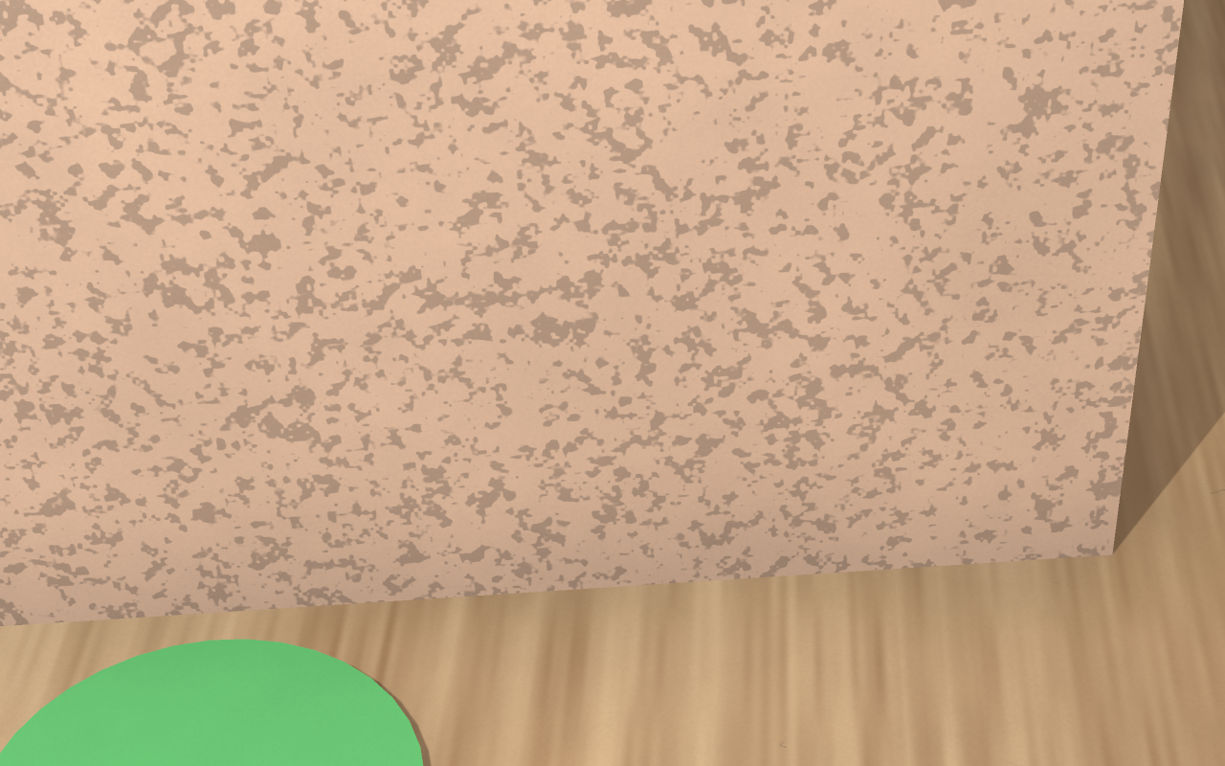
- Can you tell how far point x=500, y=319 is from the camera? Roughly is fine.
- 47 cm
- Please report the distance between the lens and point x=150, y=732. Roughly is fine.
- 48 cm
- Tell me the distance between the camera and point x=904, y=77. Roughly is fine.
- 44 cm
